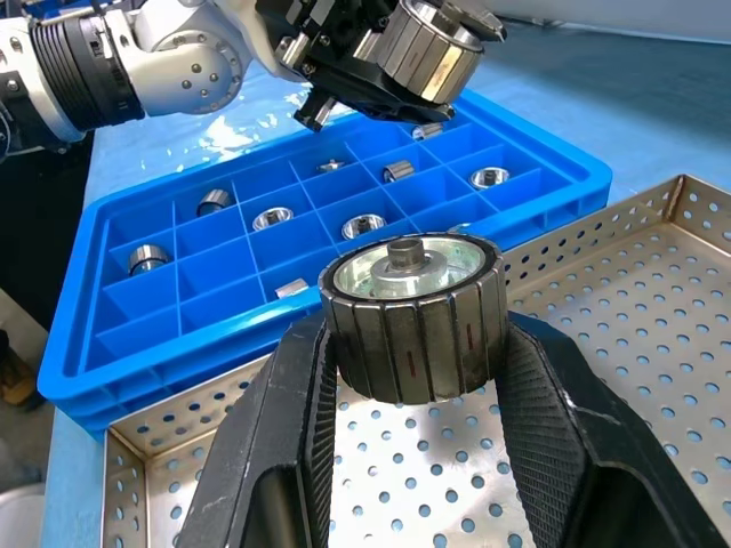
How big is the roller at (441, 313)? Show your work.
Actual size ≈ 3.4 cm
Edge pixels: (332, 335), (506, 301)
Size in pixels = √((506 − 332)² + (335 − 301)²) = 177 px
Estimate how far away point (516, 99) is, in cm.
51.3
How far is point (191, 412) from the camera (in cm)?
24.5
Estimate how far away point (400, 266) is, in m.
0.087
